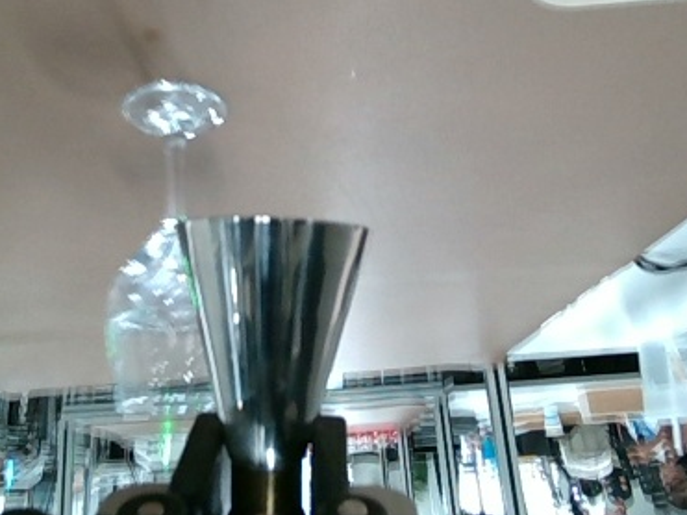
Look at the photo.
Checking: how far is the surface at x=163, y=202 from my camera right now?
24.7 in
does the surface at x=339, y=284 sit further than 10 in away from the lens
No
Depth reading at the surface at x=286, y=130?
20.4 in
